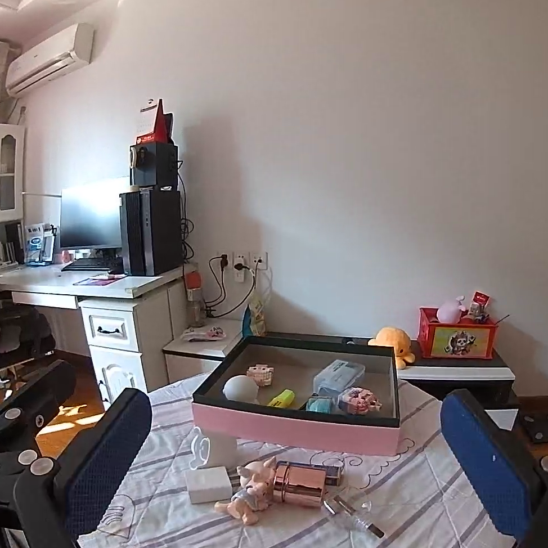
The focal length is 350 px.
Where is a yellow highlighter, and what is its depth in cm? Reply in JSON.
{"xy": [281, 397], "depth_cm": 52.3}
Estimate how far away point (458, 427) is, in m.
0.095
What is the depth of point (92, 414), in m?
1.531
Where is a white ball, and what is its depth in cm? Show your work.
Location: (239, 389)
Endpoints: (223, 386), (258, 390)
Size in pixels = √((258 - 223)² + (390 - 386)²) = 35 px
Physical size ≈ 4.9 cm
Depth = focal length × physical size / size in pixels = 350 × 4.9 / 35 = 49.0 cm
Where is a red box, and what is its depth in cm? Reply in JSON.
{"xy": [456, 340], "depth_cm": 134.7}
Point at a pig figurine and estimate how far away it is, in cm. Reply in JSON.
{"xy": [251, 489], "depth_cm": 31.4}
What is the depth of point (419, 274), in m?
1.526
